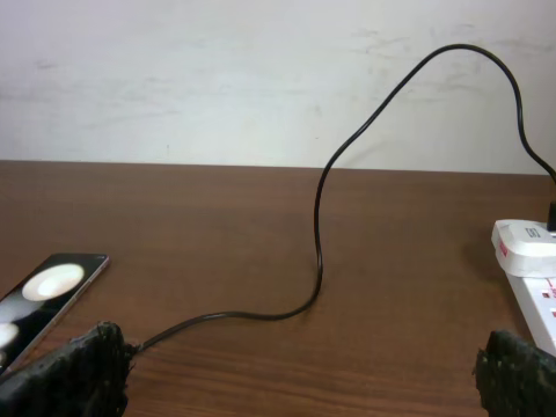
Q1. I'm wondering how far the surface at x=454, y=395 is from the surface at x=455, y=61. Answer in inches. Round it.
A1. 17 inches.

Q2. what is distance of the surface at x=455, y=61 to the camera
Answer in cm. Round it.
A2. 51 centimeters.

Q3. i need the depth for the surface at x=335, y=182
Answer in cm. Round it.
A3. 58 centimeters.

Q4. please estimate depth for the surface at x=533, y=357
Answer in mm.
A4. 72 millimeters.

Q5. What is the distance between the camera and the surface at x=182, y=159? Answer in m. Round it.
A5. 0.68 meters.

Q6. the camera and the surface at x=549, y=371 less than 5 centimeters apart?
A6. No.

